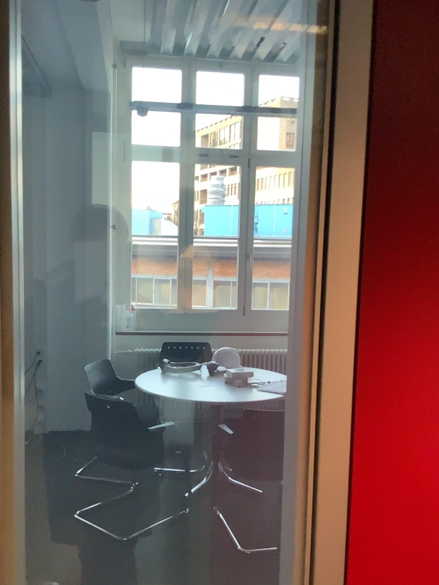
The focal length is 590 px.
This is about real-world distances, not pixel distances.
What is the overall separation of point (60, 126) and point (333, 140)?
1.67 metres

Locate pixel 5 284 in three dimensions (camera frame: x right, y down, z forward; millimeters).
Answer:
(-302, -11, 825)

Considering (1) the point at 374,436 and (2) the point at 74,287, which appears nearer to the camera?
(1) the point at 374,436

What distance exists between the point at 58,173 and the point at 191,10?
2.51 m

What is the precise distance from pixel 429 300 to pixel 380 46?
38 centimetres

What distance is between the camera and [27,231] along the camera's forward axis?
7.20ft

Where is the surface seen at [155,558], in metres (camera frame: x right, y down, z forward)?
(-0.35, 1.44, 3.13)

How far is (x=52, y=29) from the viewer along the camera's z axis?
350 cm

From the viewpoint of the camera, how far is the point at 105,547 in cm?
321

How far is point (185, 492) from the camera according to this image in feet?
13.0

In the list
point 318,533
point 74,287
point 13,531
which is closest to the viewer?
point 13,531

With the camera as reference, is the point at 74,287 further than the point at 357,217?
Yes

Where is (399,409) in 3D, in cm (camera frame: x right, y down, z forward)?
(28, 18, 92)

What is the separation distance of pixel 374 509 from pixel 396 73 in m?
0.66

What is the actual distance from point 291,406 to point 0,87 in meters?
0.62

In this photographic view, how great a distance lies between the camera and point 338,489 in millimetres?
907

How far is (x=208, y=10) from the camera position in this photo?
4.21 metres

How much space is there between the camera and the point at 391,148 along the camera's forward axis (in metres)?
0.88

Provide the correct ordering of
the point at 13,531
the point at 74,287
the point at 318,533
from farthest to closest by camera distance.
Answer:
the point at 74,287, the point at 318,533, the point at 13,531

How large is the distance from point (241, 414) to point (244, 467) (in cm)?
47

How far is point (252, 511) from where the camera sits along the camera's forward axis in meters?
3.66

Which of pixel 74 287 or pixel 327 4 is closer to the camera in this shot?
pixel 327 4

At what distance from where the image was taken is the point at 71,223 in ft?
7.42
